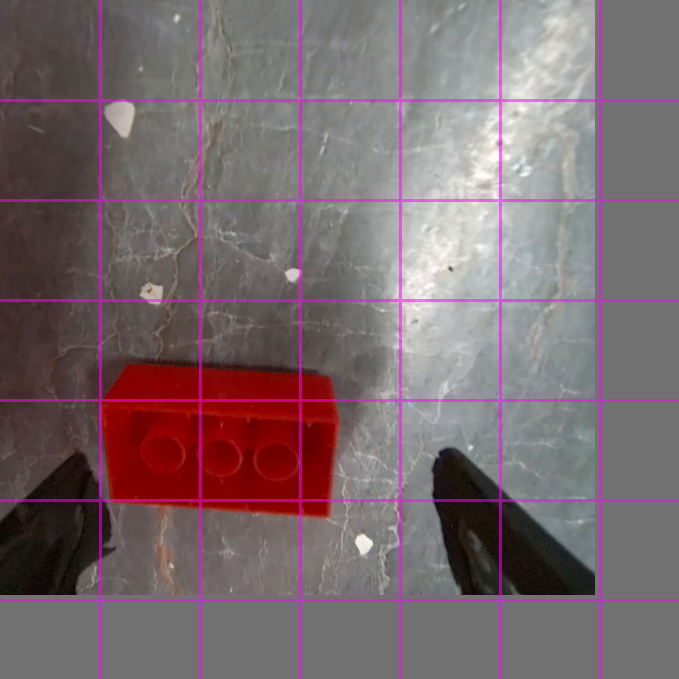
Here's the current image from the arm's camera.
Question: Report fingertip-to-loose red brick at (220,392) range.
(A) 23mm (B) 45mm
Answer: A

